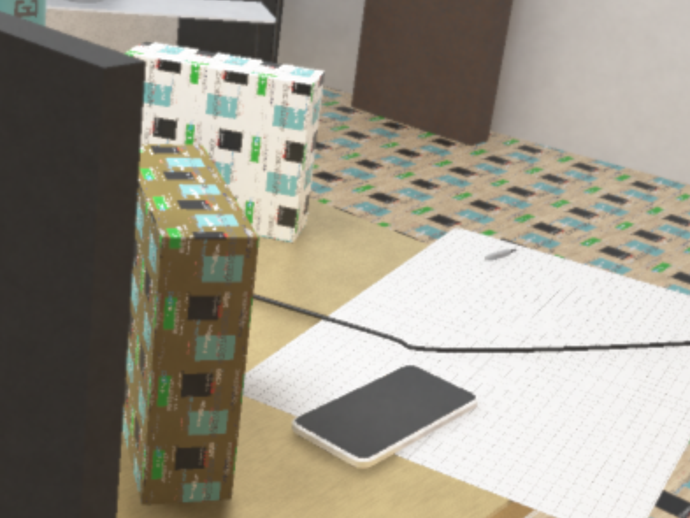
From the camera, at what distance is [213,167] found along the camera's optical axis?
869 millimetres

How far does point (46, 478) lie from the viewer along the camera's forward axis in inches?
19.42

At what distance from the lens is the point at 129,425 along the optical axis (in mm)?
866

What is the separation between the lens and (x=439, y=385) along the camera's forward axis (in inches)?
39.66

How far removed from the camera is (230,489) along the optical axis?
829mm

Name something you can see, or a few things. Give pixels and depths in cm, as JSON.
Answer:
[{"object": "phone", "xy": [383, 415], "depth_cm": 95.0}, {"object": "box", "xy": [239, 127], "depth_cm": 124.1}]

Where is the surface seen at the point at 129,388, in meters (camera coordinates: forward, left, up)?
(0.865, 0.155, -0.093)

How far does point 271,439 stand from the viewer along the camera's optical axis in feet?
2.990

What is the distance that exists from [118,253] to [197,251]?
299 mm

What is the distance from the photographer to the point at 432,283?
1.223 metres

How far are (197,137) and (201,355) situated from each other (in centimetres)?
51.5

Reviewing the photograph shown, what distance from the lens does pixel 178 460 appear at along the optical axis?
2.648ft

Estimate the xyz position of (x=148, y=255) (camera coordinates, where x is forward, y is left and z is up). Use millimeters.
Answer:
(784, 128, 2)

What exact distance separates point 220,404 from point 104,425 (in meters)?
0.324

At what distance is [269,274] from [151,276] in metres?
0.424
